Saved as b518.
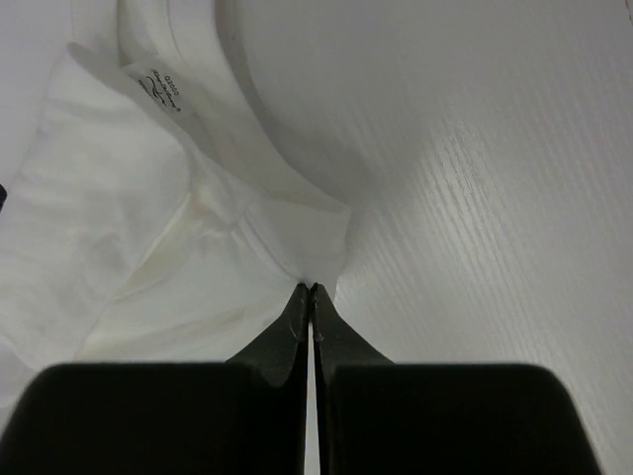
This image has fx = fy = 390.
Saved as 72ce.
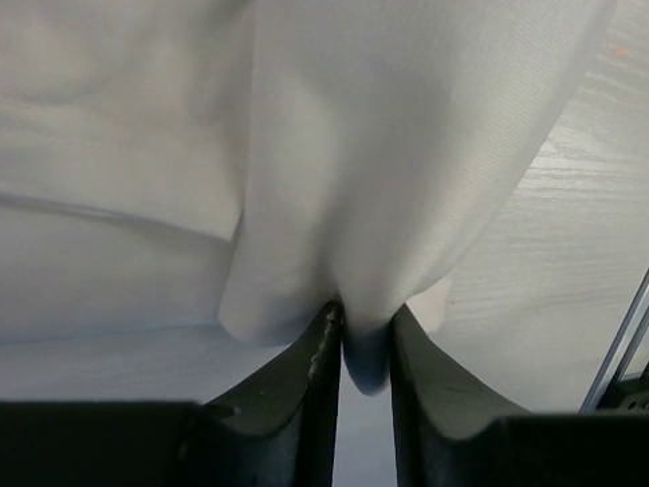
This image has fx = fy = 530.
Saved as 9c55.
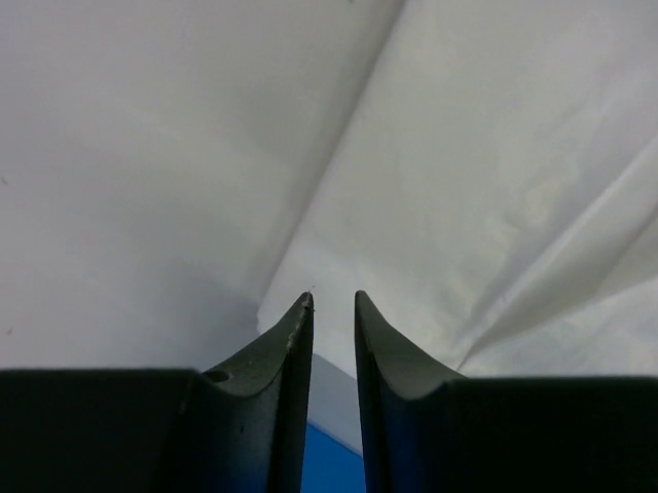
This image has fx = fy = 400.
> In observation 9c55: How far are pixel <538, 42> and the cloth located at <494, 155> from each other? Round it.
About 4 centimetres.
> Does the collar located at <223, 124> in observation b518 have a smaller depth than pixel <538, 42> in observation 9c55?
No.
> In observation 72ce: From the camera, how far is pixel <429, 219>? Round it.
About 12 centimetres.
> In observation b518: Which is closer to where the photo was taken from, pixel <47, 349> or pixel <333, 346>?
Pixel <333, 346>.
